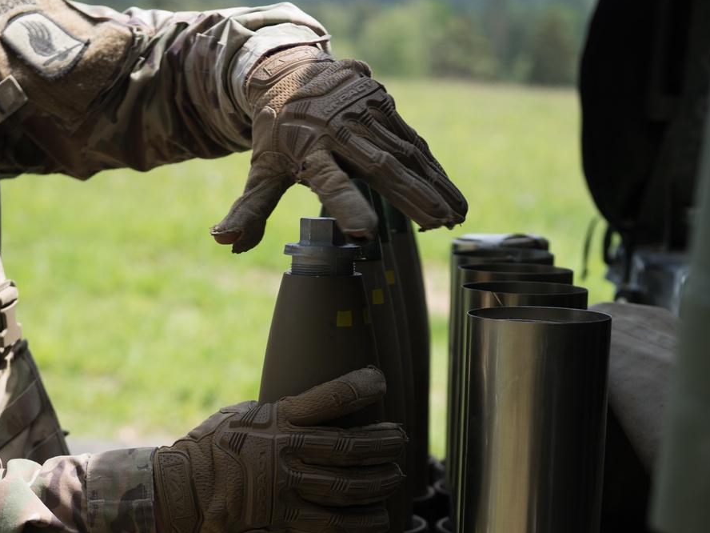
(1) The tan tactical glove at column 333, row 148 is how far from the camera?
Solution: About 156.1 cm
